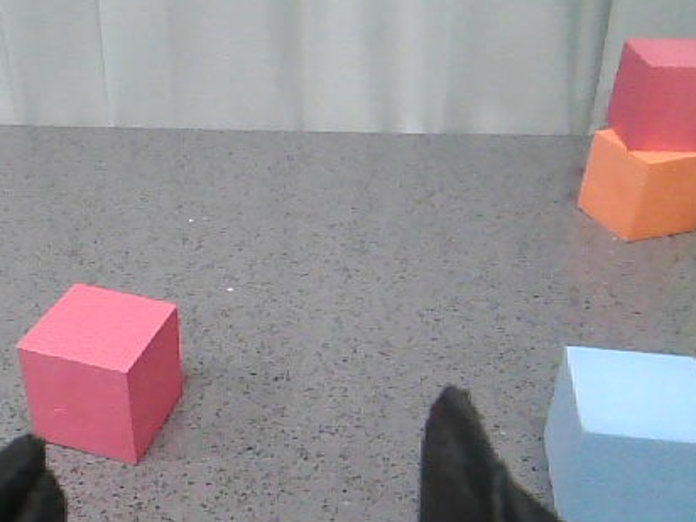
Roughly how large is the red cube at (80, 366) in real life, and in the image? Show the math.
Actual size ~ 9.2 cm
Edge pixels: (18, 353), (182, 389)
Apparent size = sqrt((182 - 18)**2 + (389 - 353)**2) = 168 px
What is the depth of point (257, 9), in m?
0.720
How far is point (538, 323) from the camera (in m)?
0.517
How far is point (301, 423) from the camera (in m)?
0.445
